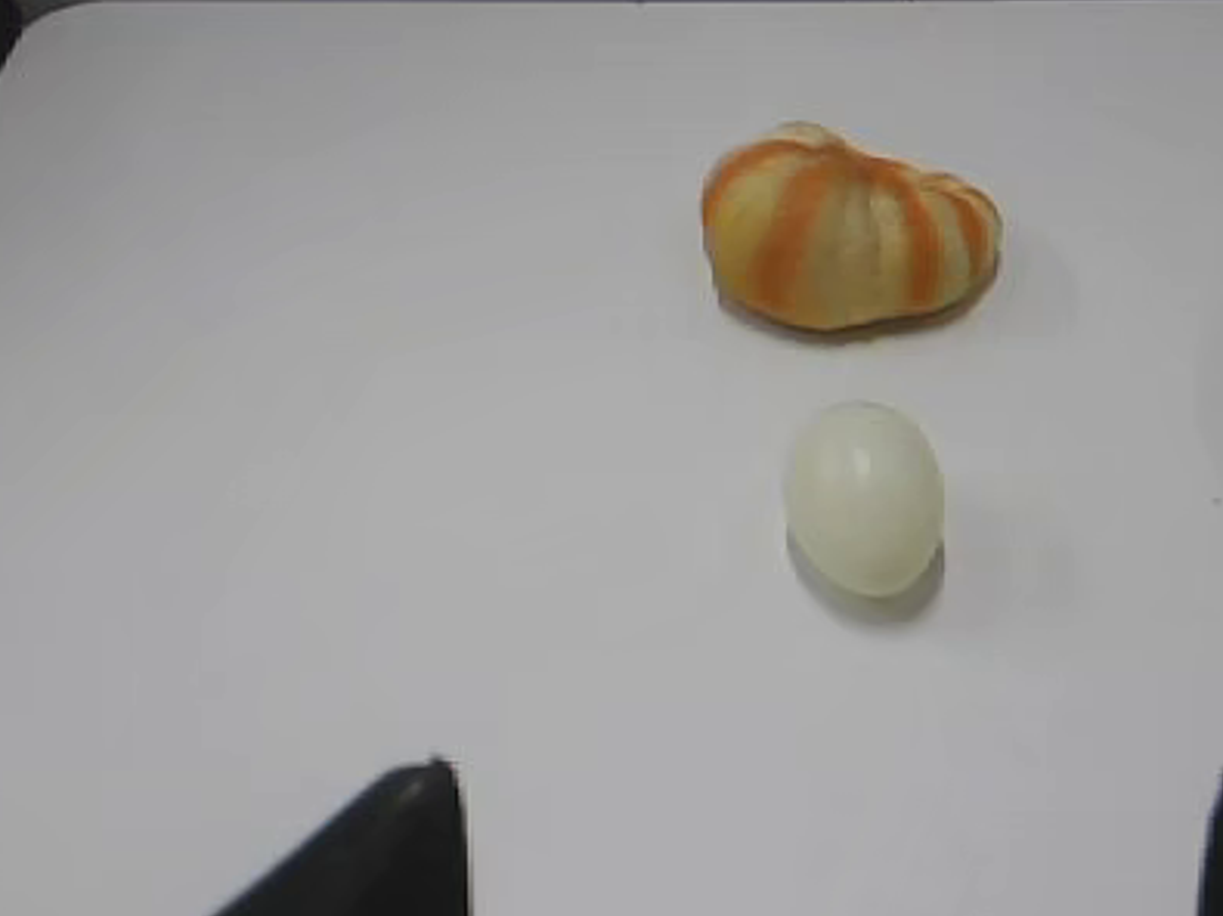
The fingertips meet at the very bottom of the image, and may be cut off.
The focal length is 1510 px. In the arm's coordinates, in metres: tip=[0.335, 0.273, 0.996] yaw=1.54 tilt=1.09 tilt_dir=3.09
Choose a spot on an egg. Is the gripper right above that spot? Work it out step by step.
Egg: pixel (865, 496)
Going straight down, the gripper lands: below the picture
Error right in the picture ≈ 0.024 m
Error up in the picture ≈ 0.228 m
Picture right, in the arm's axes = (cos(yaw), sin(yaw)) = (cos(1.54), sin(1.54)) = (0.031, 1.000)
Picture up, in the arm's axes = (-sin(yaw), cos(yaw)) = (-1.000, 0.031)
Move = error right × picture right + error up × picture up = 0.024 × (0.031, 1.000) + 0.228 × (-1.000, 0.031) = (-0.227, 0.031) m
New position = tip + move = (0.335, 0.273) + (-0.227, 0.031) = (0.108, 0.304) m
Length of the move = √((-0.227)² + 0.031²) = 0.229 m
Lined up (within 0.02 m)? 0.229 ≥ 0.02, so no
